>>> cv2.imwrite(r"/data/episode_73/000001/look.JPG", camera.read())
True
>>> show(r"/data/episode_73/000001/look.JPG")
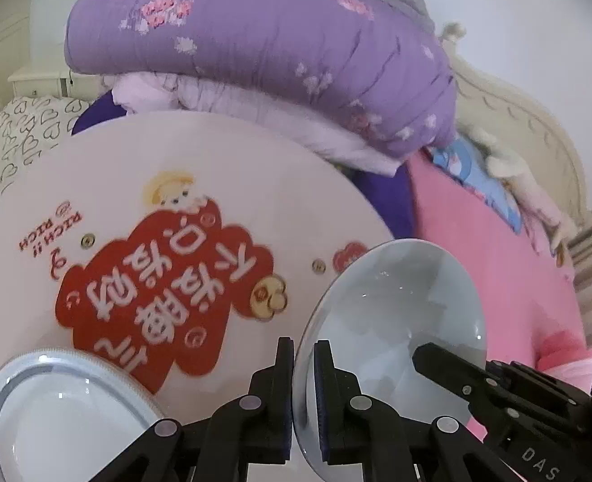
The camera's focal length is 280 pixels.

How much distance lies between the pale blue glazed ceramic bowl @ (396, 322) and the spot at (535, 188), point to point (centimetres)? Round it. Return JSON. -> {"value_cm": 162}
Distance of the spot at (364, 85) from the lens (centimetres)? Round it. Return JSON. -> {"value_cm": 47}
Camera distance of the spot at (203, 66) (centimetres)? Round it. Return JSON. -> {"value_cm": 43}
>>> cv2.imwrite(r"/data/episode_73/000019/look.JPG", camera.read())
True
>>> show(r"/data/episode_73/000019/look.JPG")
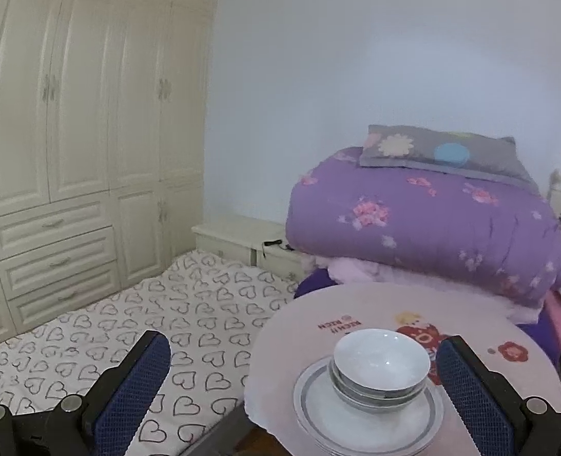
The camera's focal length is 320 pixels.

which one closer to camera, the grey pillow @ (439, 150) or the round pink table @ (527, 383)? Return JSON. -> {"value": "round pink table"}
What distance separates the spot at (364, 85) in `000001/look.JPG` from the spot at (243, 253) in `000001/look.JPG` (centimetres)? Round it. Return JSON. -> {"value_cm": 39}
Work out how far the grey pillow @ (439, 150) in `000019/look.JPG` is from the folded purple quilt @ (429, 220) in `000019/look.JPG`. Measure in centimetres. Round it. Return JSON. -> {"value_cm": 41}
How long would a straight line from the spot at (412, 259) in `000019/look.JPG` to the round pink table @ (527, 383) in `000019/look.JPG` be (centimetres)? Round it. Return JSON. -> {"value_cm": 62}
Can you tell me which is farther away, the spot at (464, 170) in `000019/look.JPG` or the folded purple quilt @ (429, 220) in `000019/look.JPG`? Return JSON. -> {"value": "spot at (464, 170) in `000019/look.JPG`"}
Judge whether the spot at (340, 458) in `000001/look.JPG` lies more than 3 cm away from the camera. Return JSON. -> {"value": true}
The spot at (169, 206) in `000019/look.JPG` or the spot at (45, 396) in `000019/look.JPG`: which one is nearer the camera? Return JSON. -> {"value": "spot at (45, 396) in `000019/look.JPG`"}
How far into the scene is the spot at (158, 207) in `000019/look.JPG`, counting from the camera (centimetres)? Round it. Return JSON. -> {"value_cm": 205}
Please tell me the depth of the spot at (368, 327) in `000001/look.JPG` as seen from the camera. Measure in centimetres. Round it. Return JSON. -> {"value_cm": 15}
